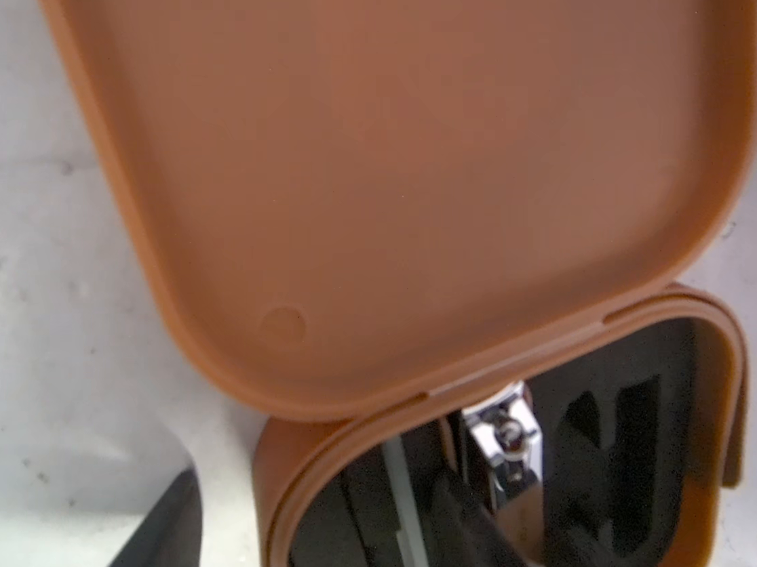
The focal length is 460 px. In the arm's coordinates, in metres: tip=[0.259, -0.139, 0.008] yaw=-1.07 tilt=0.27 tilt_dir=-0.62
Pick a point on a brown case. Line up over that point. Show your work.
Brown case: at (411, 58)
Spot straight below the gripper: (323, 496)
Offset right in the picture ≈ 0.013 m
Offset up in the picture ≈ 0.081 m
Picture right, in the arm's axes = (cos(yaw), sin(yaw)) = (cos(-1.07), sin(-1.07)) = (0.480, -0.877)
Picture up, in the arm's axes = (-sin(yaw), cos(yaw)) = (0.877, 0.480)
Move = offset right × picture right + offset up × picture up = 0.013 × (0.480, -0.877) + 0.081 × (0.877, 0.480) = (0.077, 0.027) m
Goal = tip + move = (0.259, -0.139) + (0.077, 0.027) = (0.336, -0.112) m
Length of the move = √(0.077² + 0.027²) = 0.082 m
Lined up before moving (within 0.02 m)? 0.082 ≥ 0.02, so no
